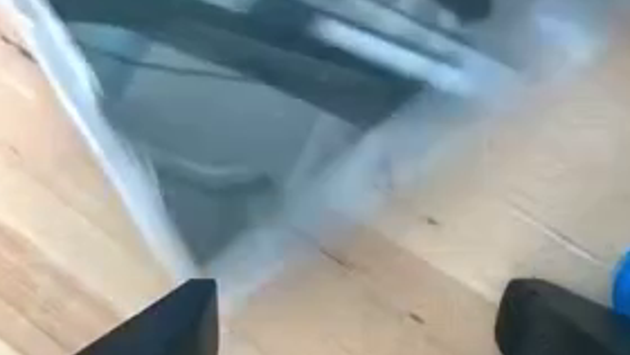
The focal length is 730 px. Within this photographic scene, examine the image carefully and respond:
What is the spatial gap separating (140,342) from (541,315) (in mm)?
50

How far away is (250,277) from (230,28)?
0.05 m

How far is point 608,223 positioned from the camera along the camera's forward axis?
0.300 feet

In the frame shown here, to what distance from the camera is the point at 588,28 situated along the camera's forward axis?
12.5 centimetres

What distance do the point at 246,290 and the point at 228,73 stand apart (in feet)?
0.15

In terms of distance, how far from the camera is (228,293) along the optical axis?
0.16 m

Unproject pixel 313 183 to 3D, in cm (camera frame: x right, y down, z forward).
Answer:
(0.0, 0.1, 14.8)

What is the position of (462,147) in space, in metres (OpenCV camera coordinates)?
(0.028, -0.006, 0.137)

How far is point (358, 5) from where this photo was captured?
140mm

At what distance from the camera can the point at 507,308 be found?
0.10m

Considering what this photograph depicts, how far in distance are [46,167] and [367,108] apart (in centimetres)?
7.7

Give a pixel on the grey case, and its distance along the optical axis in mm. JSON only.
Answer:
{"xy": [253, 41], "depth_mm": 148}

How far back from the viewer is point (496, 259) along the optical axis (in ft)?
0.45

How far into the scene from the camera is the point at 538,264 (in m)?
0.13

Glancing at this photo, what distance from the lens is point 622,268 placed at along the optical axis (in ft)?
0.29
